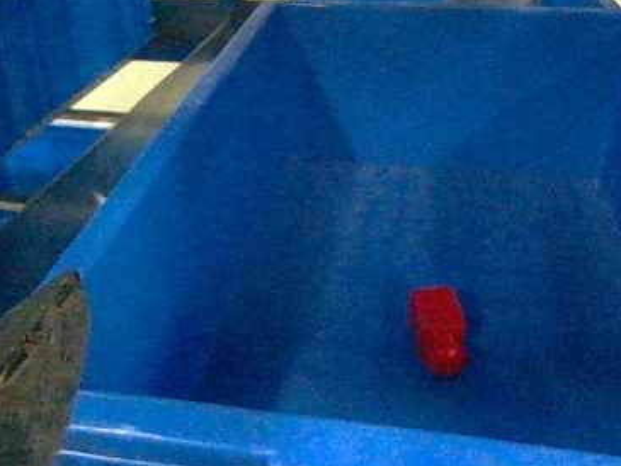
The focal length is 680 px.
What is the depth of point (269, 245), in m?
0.588
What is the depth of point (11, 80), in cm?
75.9
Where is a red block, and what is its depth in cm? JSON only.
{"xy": [439, 325], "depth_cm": 45.3}
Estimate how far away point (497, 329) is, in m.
0.498
